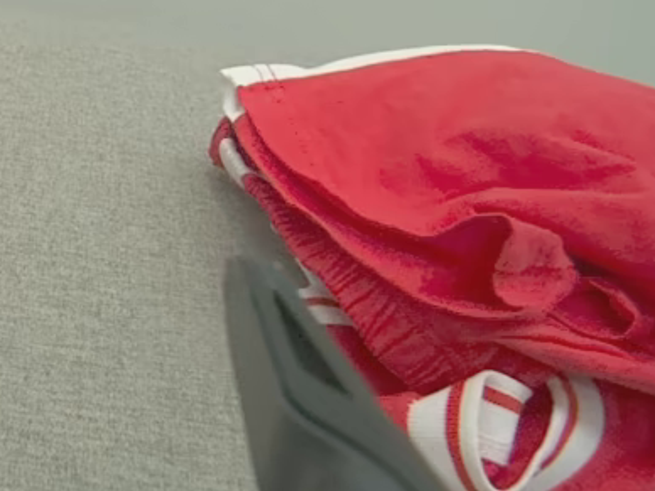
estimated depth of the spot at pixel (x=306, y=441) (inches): 3.4
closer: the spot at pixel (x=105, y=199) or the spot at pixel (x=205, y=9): spot at pixel (x=105, y=199)
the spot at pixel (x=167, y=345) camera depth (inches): 10.1
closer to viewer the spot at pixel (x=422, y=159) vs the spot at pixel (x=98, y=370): spot at pixel (x=98, y=370)
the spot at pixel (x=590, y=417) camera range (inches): 10.1
